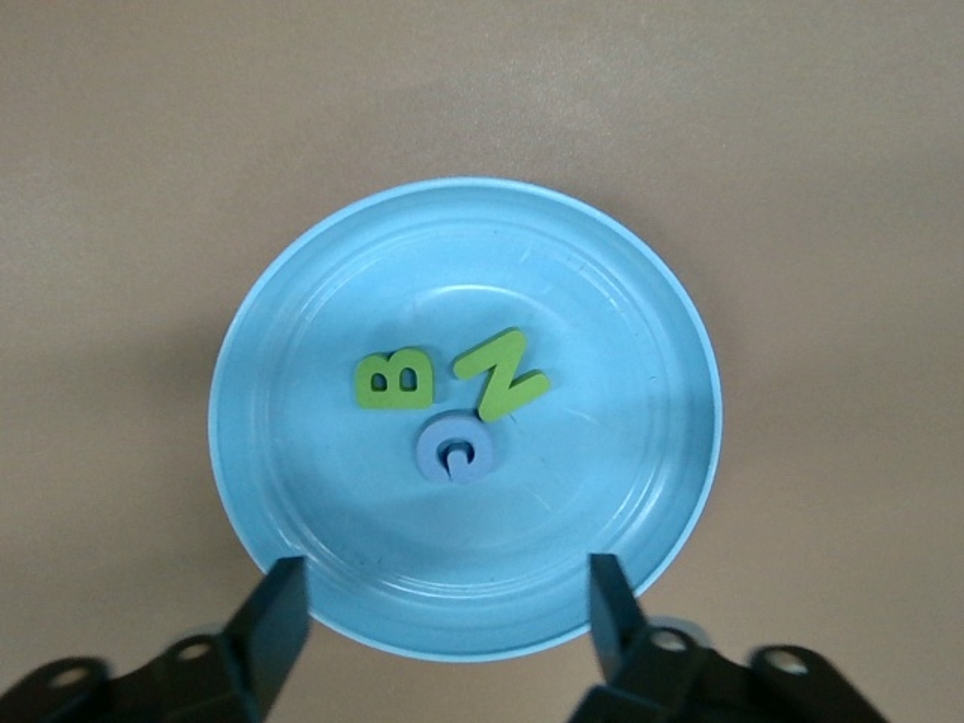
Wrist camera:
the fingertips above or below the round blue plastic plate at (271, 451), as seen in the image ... below
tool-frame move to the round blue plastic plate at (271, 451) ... 7.4 cm left / 1.6 cm up / 7.3 cm forward
